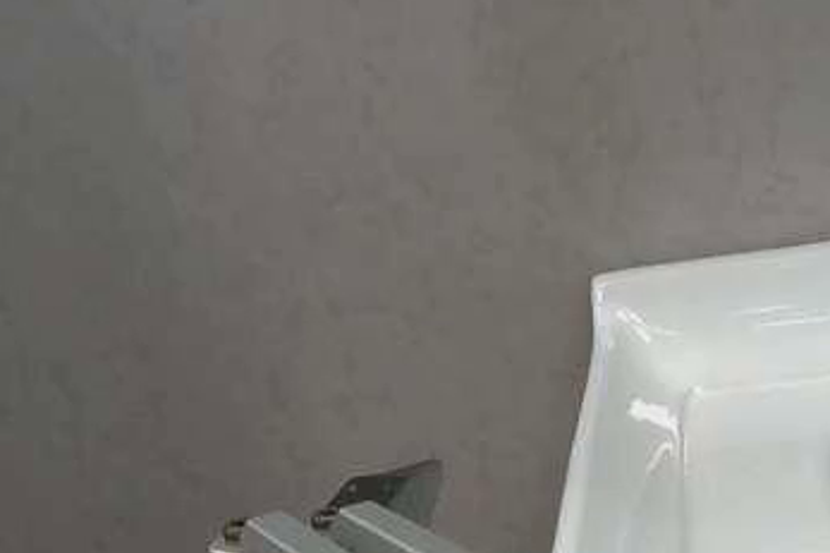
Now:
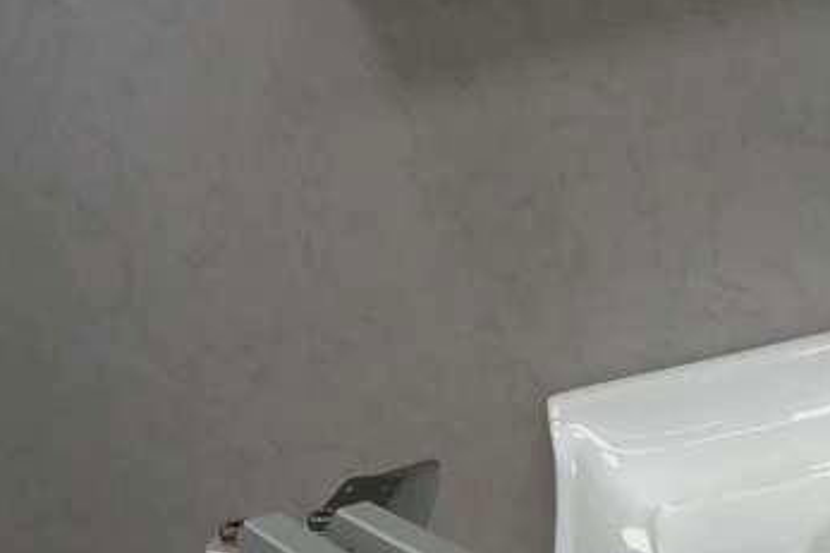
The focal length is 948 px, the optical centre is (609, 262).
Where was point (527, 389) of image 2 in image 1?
[573, 264]
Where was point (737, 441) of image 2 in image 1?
[779, 333]
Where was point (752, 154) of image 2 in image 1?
[820, 43]
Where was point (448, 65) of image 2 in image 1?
out of view
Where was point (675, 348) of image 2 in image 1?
[725, 237]
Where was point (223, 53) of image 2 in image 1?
out of view
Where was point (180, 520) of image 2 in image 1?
[238, 366]
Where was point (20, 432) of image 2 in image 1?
[94, 268]
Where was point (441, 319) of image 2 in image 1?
[494, 190]
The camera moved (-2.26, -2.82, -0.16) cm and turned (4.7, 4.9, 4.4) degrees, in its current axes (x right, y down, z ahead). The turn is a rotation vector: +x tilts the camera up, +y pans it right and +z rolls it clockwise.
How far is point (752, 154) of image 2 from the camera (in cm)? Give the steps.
Match in image 1: (820, 43)
Lens distortion: small
Without the rotation = (820, 43) rotated by (-4.7, -4.9, -4.4) degrees = (720, 114)
Shift in y = 114 − 154 = -40 px
Pixels from centre = 114 − 262 = -148 px
Depth = (focal length × move down − pixels from centre × move ahead) ÷ shift = (948 × (-2.82) − (-148) × (-0.16)) ÷ (-40) = (-2673.36 − 23.68) ÷ (-40) = -2697.04 ÷ (-40) = 67.4 cm
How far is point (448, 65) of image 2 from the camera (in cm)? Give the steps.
Match in image 1: out of view, so can't triangulate
Depth ≈ 65.0 cm
